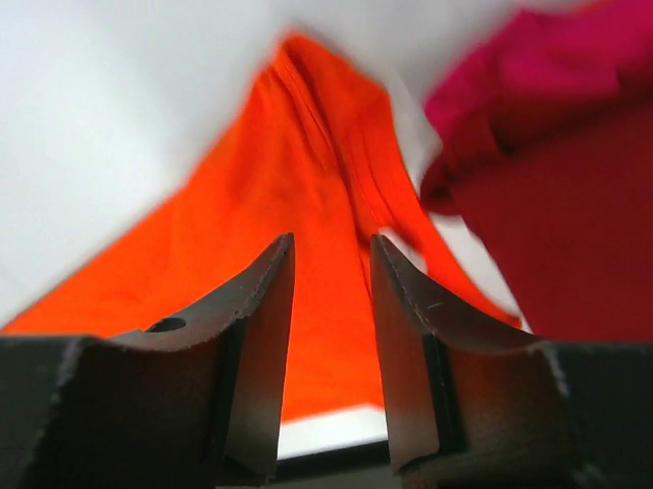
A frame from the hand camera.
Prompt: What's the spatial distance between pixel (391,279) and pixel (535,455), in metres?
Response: The vector from pixel (391,279) to pixel (535,455) has a length of 0.070 m.

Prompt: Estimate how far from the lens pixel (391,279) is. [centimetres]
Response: The distance from the camera to pixel (391,279) is 10.5 cm.

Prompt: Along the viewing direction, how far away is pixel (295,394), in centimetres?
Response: Pixel (295,394) is at a depth of 30.4 cm.

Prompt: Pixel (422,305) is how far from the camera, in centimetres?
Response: The estimated depth of pixel (422,305) from the camera is 8.4 cm.

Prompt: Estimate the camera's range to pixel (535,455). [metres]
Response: In camera coordinates, pixel (535,455) has a depth of 0.036 m.

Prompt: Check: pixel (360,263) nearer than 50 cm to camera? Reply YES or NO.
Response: YES

